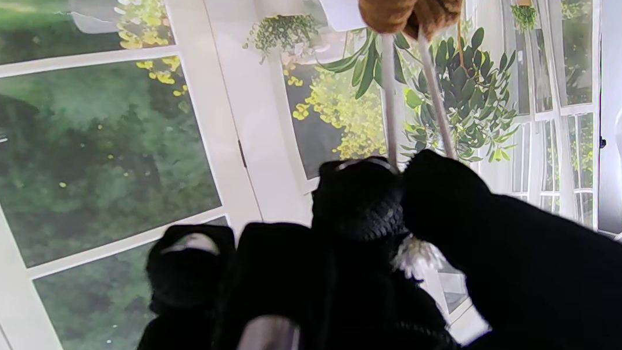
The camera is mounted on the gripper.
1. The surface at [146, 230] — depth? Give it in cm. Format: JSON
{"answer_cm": 39.2}
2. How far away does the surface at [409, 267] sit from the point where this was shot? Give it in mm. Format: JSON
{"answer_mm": 90}
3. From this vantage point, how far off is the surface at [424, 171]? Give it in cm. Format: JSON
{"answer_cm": 8.4}
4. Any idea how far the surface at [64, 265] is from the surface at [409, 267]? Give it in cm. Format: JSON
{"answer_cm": 41.3}
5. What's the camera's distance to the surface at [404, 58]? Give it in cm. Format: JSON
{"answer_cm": 54.5}
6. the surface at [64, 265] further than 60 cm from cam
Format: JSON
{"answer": false}
